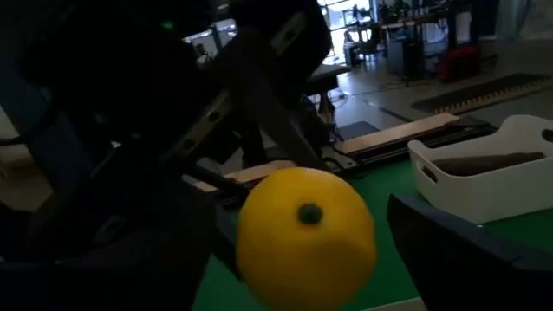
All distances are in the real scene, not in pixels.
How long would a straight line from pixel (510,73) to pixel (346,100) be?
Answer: 1.92 meters
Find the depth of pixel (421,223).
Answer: 0.09 meters
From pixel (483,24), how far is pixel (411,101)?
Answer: 2.01 meters
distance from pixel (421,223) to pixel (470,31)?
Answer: 4.94 meters
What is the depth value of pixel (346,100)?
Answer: 3.96 meters
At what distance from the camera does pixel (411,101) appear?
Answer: 3.27 meters
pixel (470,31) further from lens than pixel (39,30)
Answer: yes
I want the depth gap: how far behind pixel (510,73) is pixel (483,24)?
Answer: 0.73 meters
